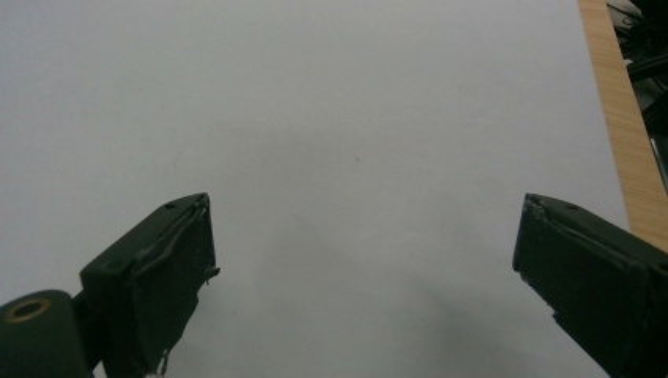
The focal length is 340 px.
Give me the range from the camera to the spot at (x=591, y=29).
approx. 25.1 cm
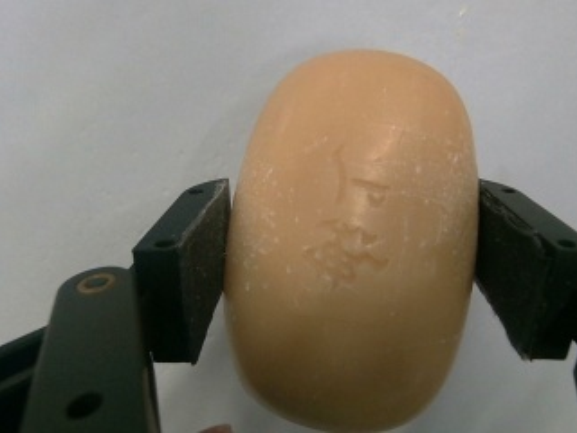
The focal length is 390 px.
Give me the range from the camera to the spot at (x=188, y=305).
approx. 7.9 cm
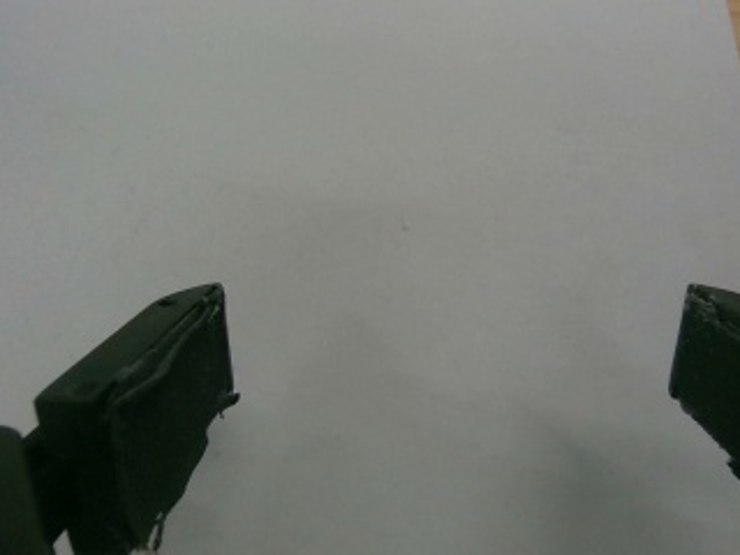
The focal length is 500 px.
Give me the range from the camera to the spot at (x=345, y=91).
approx. 18.4 cm
